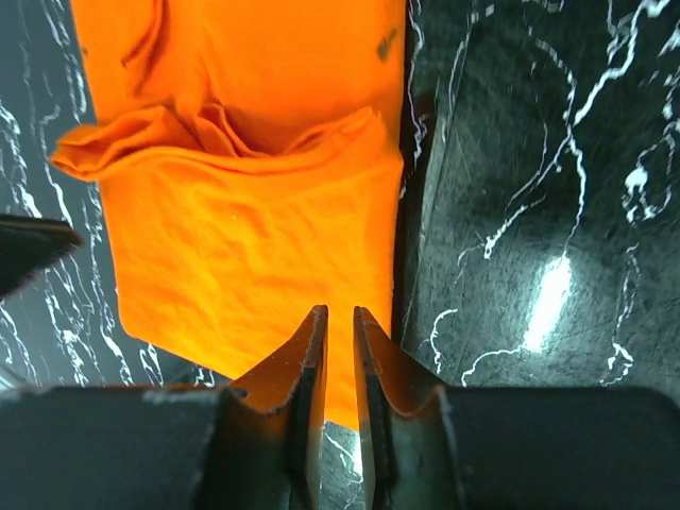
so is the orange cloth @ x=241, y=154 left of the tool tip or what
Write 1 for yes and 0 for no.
1

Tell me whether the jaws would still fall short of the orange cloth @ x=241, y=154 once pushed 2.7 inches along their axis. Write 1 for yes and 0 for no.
1

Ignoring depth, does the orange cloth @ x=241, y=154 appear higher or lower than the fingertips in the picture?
higher

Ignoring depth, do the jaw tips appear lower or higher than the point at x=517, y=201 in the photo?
lower

